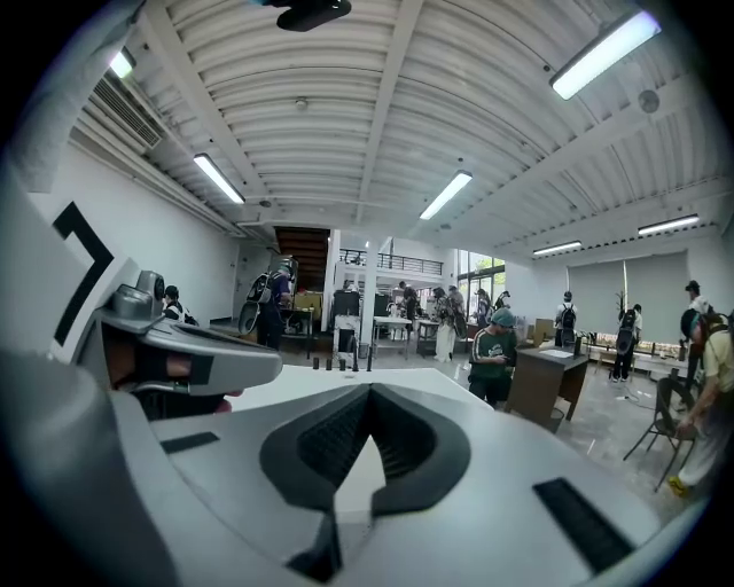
1. From where this photo was taken, how far away is the spot at <498, 396>?
1) 0.8 m
2) 1.6 m
2) 1.6 m
2. Give me the range from the camera to the spot at <493, 178>.
1) 1.8 m
2) 1.1 m
3) 3.0 m
4) 5.1 m
1) 1.8 m
3. What's the camera's distance to the spot at <516, 276>?
1) 2.5 m
2) 9.6 m
3) 4.9 m
3) 4.9 m
4. The spot at <375, 364> or the spot at <356, 364>, farther from camera?
1) the spot at <356, 364>
2) the spot at <375, 364>
2) the spot at <375, 364>
5. the depth at the spot at <398, 359>?
1) 2.3 m
2) 1.1 m
3) 3.4 m
4) 1.6 m
3) 3.4 m
